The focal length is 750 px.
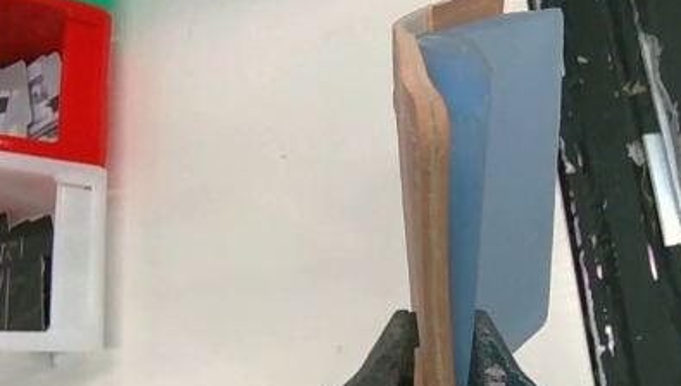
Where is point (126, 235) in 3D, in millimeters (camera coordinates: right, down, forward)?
(-138, 29, 517)

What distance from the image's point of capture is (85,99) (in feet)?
1.716

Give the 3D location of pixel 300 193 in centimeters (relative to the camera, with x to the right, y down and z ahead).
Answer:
(-2.3, 0.1, 48.5)

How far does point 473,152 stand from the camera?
0.126 metres

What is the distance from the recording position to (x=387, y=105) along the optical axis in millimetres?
488

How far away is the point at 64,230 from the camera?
1.585 ft

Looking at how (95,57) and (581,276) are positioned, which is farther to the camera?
(95,57)

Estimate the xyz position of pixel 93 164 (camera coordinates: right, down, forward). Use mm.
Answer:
(-155, -17, 507)

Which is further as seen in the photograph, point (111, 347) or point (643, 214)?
point (111, 347)

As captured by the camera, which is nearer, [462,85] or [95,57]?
[462,85]

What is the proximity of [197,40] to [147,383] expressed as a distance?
0.239m

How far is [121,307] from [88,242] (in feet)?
0.156

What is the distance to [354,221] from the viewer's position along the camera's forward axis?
46.6cm

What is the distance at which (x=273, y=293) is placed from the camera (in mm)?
468

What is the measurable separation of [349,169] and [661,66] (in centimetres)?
20.2

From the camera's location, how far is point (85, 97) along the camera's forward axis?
0.523 m

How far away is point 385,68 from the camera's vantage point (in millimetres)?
497

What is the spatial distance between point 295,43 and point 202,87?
71mm

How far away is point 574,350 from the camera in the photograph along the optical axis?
394mm

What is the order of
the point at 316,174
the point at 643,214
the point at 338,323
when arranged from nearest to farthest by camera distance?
the point at 643,214 → the point at 338,323 → the point at 316,174

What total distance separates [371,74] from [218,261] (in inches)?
6.14

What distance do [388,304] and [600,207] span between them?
13.6cm

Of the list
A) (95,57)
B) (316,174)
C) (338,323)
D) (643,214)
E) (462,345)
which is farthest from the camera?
(95,57)
